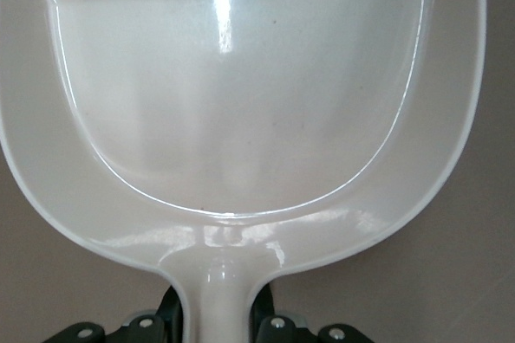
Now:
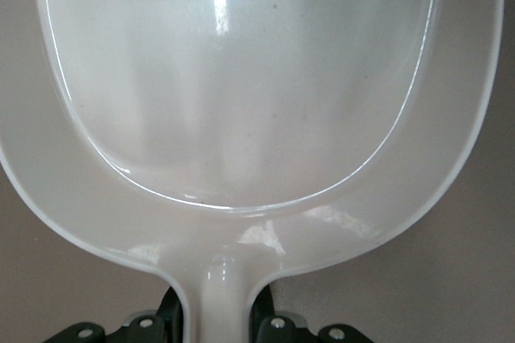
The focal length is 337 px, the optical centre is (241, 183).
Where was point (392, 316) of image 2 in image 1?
[417, 288]
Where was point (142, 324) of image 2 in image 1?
on the gripper
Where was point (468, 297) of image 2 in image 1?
[495, 268]
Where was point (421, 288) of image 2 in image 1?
[447, 259]
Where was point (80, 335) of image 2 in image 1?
on the gripper
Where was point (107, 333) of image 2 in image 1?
on the gripper
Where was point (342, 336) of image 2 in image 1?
on the gripper
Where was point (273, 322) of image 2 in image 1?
on the gripper
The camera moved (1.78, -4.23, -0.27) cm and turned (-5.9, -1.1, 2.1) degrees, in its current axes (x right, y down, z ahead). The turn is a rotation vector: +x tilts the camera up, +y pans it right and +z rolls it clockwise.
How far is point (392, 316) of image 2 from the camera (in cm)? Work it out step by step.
In image 1: (417, 288)
Lens distortion: small
Without the rotation = (417, 288) rotated by (5.9, 1.1, -2.1) degrees = (424, 245)
Shift in y = 245 - 316 = -71 px
Pixels from centre = 245 - 183 = 62 px
Depth = (focal length * move down - pixels from centre * move ahead) / shift = (337 * (-4.23) - 62 * (-0.27)) / (-71) = (-1425.51 - (-16.74)) / (-71) = -1408.77 / (-71) = 19.8 cm
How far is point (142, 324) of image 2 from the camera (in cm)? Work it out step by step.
In image 1: it moves with the camera, so can't triangulate
Estimated depth ≈ 11.7 cm
